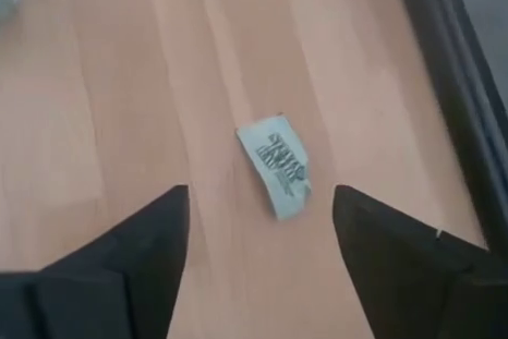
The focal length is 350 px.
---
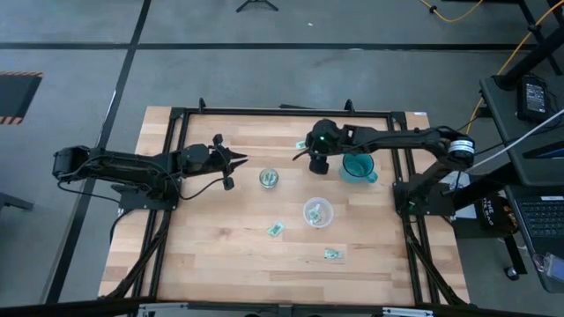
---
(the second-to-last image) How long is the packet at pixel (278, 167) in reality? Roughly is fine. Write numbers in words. two inches
